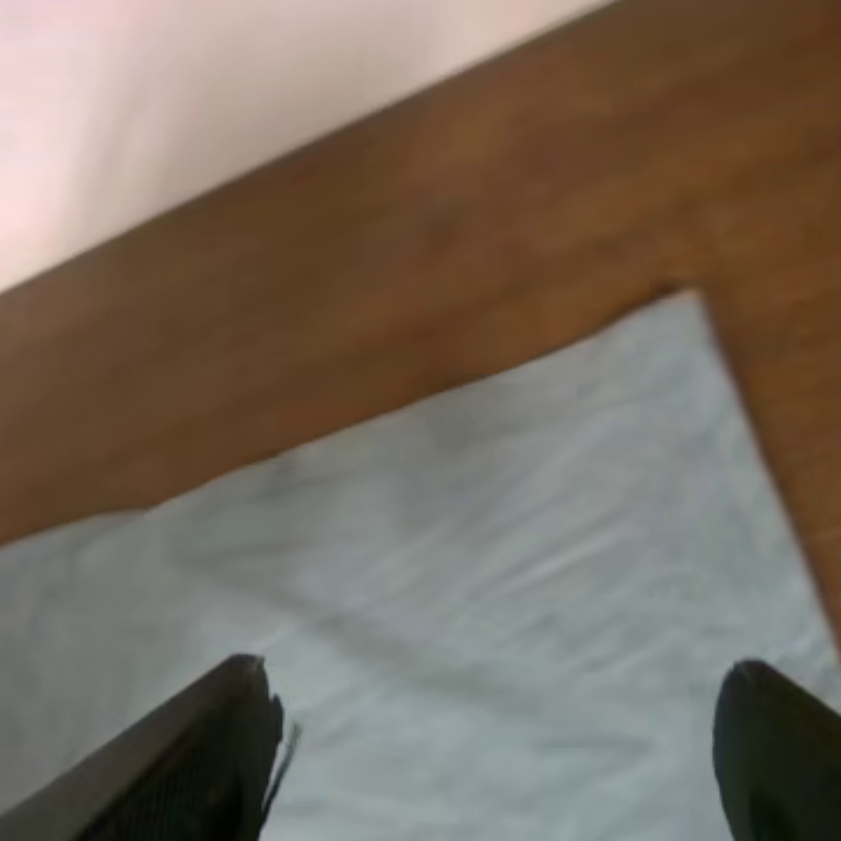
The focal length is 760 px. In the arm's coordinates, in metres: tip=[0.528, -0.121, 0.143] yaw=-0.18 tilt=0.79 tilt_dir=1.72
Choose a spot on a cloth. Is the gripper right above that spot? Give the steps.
Cloth: pixel (503, 568)
Going straight down, the gripper lands at: (646, 674)
Error right in the picture ≈ -0.046 m
Error up in the picture ≈ 0.032 m
Picture right, in the arm's axes = (cos(yaw), sin(yaw)) = (cos(-0.18), sin(-0.18)) = (0.984, -0.179)
Picture up, in the arm's axes = (-sin(yaw), cos(yaw)) = (0.179, 0.984)
Move = error right × picture right + error up × picture up = -0.046 × (0.984, -0.179) + 0.032 × (0.179, 0.984) = (-0.040, 0.040) m
New position = tip + move = (0.528, -0.121) + (-0.040, 0.040) = (0.488, -0.081) m
Length of the move = √((-0.040)² + 0.040²) = 0.057 m
Lined up (within 0.02 m)? 0.057 ≥ 0.02, so no
